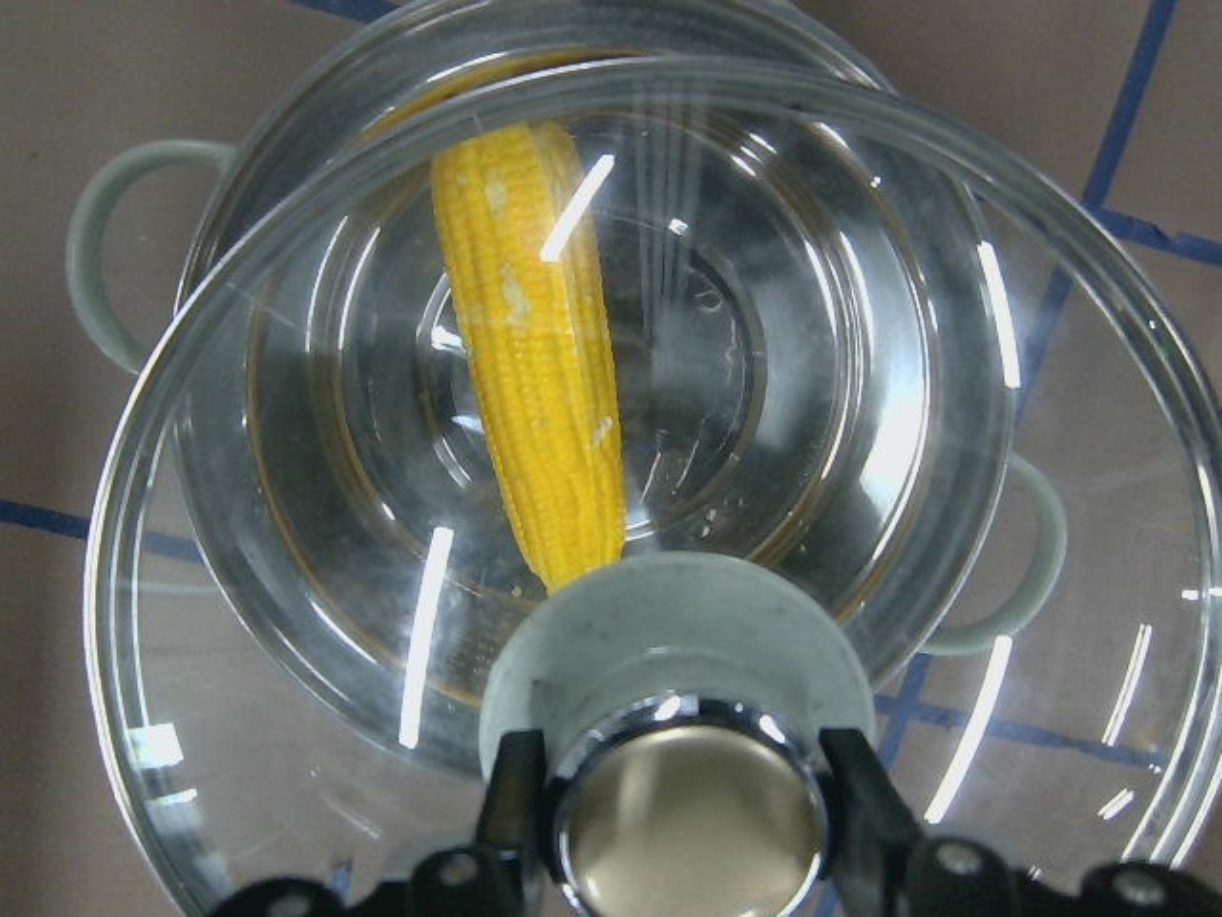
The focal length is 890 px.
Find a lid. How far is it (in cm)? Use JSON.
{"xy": [860, 306], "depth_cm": 28.9}
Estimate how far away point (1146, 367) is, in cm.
18.9
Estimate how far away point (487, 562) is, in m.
0.316
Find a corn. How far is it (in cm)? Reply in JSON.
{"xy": [531, 314], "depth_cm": 27.5}
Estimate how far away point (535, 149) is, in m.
0.264
